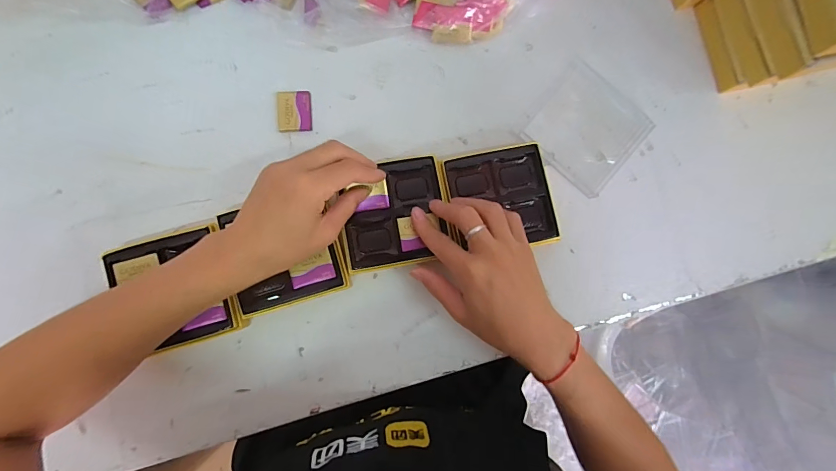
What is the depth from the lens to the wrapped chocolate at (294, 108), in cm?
37.5
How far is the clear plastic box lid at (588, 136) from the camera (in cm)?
38.9
